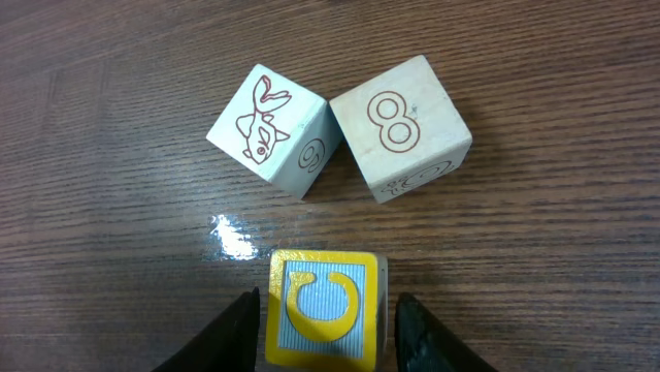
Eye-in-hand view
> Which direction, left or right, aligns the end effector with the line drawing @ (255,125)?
left
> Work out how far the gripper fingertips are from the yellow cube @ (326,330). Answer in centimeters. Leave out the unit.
1.2
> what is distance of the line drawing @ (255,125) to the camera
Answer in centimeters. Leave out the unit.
10.4
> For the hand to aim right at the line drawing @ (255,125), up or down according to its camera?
up
